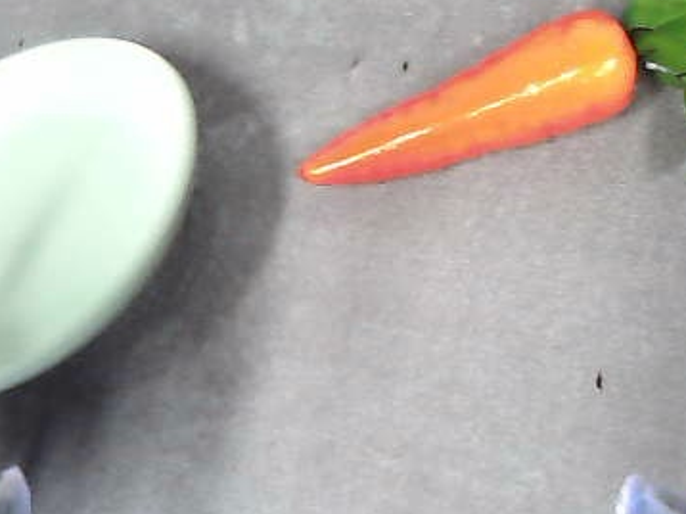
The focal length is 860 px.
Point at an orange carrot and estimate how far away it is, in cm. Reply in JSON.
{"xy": [560, 79], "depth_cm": 32.4}
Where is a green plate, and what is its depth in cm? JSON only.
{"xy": [6, 221], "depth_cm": 40.8}
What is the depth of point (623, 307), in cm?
32.9
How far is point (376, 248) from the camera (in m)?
0.368
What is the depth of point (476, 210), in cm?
35.8
